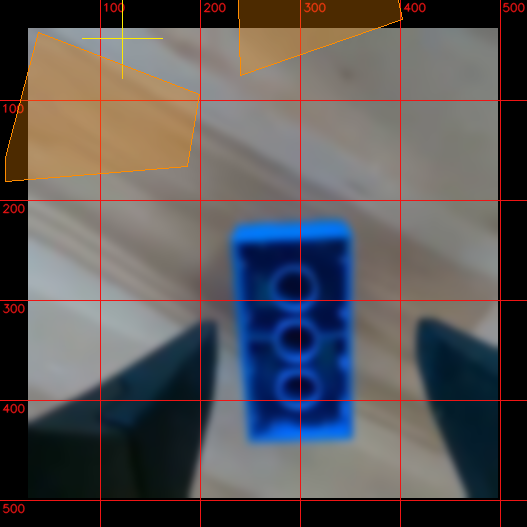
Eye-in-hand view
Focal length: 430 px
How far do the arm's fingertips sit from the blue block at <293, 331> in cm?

1.8 cm

